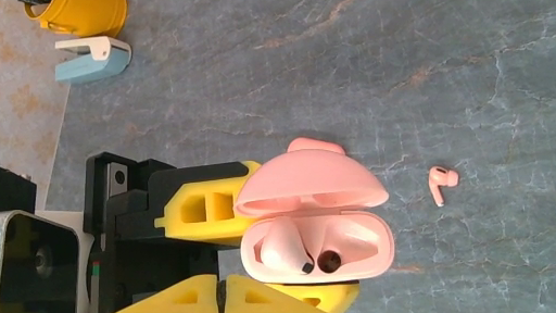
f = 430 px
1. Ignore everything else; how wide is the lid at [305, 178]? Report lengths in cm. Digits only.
1.9
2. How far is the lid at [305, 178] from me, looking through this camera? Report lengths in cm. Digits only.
12.9
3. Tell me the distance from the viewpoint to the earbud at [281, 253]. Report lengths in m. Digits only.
0.129
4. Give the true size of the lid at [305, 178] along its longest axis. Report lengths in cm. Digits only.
4.0
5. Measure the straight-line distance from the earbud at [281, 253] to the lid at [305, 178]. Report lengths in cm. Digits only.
2.4
